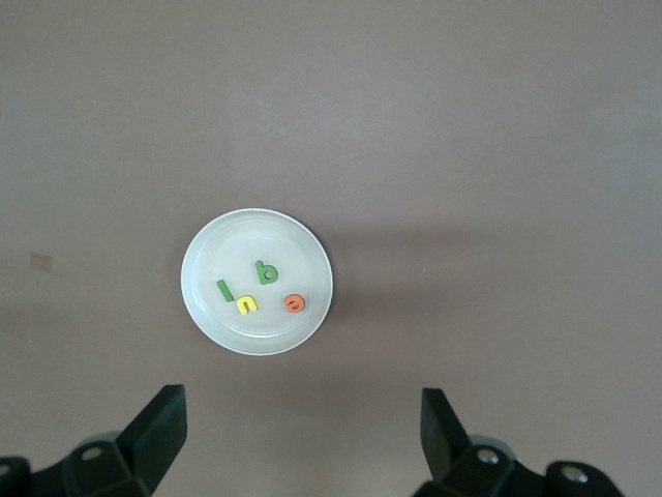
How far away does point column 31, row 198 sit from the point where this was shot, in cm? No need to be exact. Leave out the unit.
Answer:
53
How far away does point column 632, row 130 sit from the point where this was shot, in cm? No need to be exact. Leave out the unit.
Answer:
49
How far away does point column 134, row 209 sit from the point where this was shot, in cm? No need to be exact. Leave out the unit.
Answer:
53
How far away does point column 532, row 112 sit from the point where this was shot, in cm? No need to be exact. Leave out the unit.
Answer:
49
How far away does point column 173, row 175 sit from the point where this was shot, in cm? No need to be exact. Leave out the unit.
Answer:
52
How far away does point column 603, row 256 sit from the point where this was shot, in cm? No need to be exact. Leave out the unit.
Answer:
53
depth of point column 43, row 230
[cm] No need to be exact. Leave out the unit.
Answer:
54
